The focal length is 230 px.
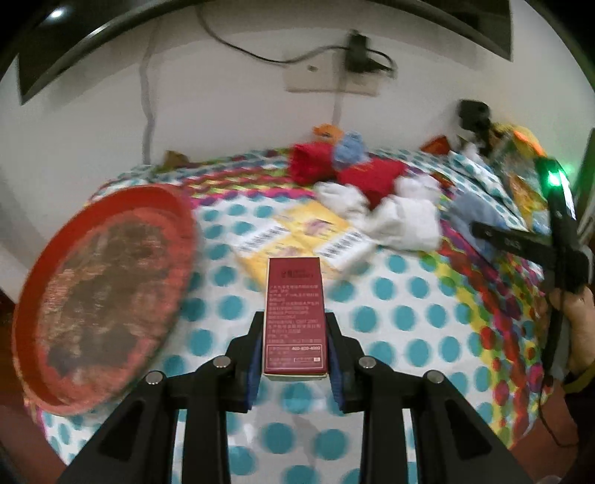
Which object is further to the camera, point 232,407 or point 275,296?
point 275,296

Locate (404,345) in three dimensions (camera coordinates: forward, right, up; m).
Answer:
(0.160, 0.090, -0.071)

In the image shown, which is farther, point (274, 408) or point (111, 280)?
point (111, 280)

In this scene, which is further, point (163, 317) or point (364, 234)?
point (364, 234)

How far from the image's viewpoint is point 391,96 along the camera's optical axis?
1.081ft

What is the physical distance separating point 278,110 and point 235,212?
21.9 cm

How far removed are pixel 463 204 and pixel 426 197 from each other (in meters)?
0.060

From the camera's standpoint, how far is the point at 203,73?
0.872ft

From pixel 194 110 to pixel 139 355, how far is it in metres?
0.387

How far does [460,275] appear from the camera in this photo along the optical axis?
20.1 centimetres

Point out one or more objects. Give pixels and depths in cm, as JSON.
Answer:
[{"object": "dotted tablecloth", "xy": [391, 317], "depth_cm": 17.8}, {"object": "dark red box", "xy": [295, 313], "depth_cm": 10.3}, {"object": "red tray", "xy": [100, 290], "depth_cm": 19.6}]

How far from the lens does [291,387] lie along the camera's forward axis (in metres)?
0.144

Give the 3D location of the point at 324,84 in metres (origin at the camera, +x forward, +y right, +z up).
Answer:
(0.308, 0.052, 0.296)

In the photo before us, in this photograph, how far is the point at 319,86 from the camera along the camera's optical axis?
1.018ft

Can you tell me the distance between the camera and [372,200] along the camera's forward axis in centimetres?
24.0

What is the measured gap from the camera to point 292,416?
0.130 meters

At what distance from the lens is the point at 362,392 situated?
0.066m

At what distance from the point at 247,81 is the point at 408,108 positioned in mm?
313
